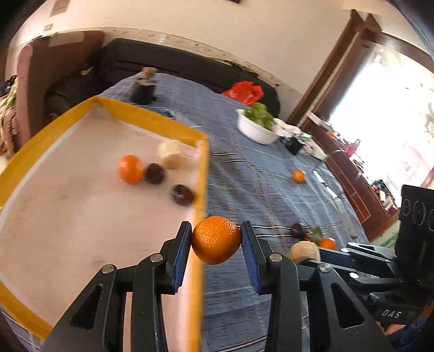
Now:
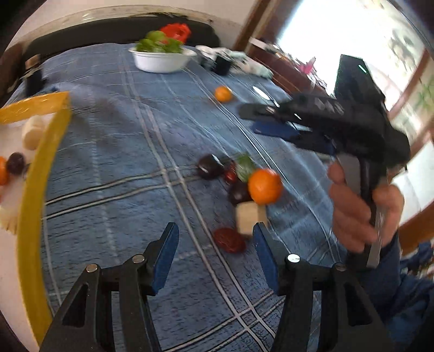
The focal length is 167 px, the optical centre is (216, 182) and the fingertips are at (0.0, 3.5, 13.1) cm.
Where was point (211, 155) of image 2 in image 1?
[299, 223]
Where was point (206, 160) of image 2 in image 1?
[297, 227]
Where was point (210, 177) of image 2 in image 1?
[296, 237]
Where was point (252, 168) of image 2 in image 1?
[320, 237]
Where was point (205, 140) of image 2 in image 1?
[294, 212]
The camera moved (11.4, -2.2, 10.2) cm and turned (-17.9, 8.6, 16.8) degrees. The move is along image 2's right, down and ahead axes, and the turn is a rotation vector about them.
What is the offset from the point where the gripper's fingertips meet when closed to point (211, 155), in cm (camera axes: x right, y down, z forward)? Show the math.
Match in image 1: (299, 223)
Lens distortion: too large to triangulate
Depth: about 17.9 cm
Right of the camera = (x - centre x) * depth / focal length = (211 - 216) * 17.9 / 167 = -0.5 cm
Down from the camera = (y - centre y) * depth / focal length = (155 - 182) * 17.9 / 167 = -2.9 cm
Offset = (right, down, depth) - fingertips = (-0.5, -2.9, 17.9) - (0.0, 3.5, 13.1) = (-0.5, -6.4, 4.8) cm
Is that point where the fingertips would close? no
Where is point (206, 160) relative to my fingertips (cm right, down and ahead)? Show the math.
Match in image 1: (297, 227)
Lens distortion: too large to triangulate
Depth: about 17.6 cm
Right of the camera = (x - centre x) * depth / focal length = (206 - 216) * 17.6 / 167 = -1.1 cm
Down from the camera = (y - centre y) * depth / focal length = (160 - 182) * 17.6 / 167 = -2.3 cm
Offset = (right, down, depth) - fingertips = (-1.1, -2.3, 17.6) - (0.0, 3.5, 13.1) = (-1.1, -5.8, 4.5) cm
Is that point where the fingertips would close? no
